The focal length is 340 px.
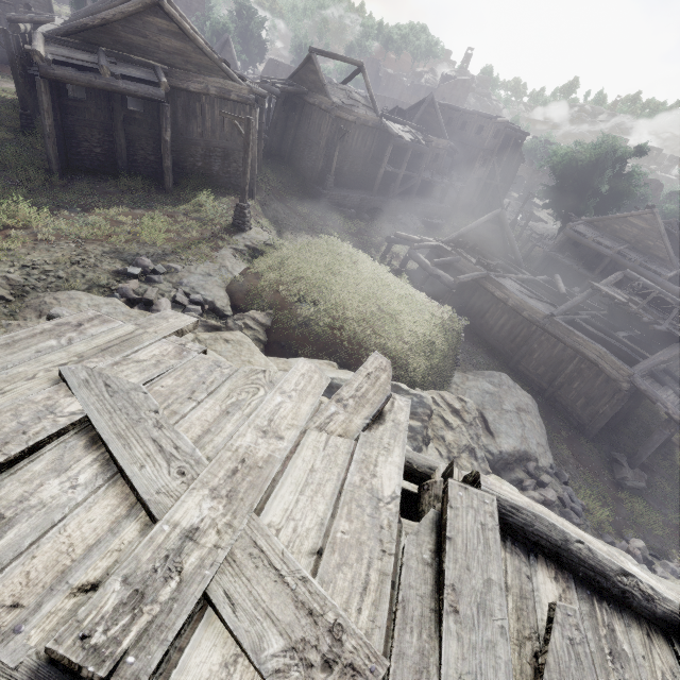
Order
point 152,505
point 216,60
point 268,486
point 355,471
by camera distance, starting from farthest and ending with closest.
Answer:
point 216,60 → point 355,471 → point 268,486 → point 152,505

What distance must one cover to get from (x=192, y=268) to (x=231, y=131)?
11475 millimetres

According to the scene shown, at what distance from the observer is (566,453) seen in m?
15.6

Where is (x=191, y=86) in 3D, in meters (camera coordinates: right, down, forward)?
(-7.68, -13.12, 17.61)

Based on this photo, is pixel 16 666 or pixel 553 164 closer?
pixel 16 666

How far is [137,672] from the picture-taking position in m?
1.46

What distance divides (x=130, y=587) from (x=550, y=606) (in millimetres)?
2490

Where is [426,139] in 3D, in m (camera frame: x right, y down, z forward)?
(7.58, -17.54, 29.78)

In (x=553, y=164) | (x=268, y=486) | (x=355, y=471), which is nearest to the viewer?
(x=268, y=486)

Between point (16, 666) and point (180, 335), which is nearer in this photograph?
point (16, 666)

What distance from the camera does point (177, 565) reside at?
6.09 ft

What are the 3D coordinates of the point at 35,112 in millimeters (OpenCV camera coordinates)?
(-21487, -16087, 24000)

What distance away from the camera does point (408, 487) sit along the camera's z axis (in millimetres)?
6895

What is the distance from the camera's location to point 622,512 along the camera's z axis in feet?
45.6

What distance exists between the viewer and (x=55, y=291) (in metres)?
10.0

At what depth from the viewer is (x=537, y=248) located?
43.8 m

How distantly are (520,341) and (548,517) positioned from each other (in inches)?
752

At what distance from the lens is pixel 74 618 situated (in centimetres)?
156

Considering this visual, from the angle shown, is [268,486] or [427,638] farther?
[268,486]

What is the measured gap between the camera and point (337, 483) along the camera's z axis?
281 centimetres

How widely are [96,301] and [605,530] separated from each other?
1904 centimetres

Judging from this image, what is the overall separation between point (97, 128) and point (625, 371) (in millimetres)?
28070

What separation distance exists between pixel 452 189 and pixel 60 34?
38.4 m
